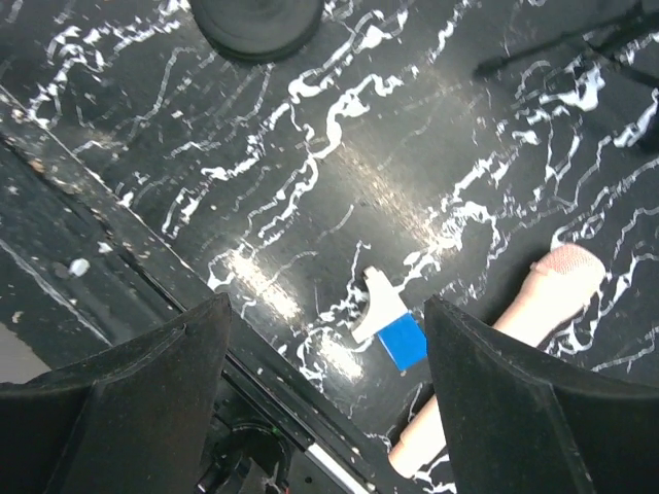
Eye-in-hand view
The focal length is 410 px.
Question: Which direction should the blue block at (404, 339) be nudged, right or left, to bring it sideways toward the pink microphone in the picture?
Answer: right

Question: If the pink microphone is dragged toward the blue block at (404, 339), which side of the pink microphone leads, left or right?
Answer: left

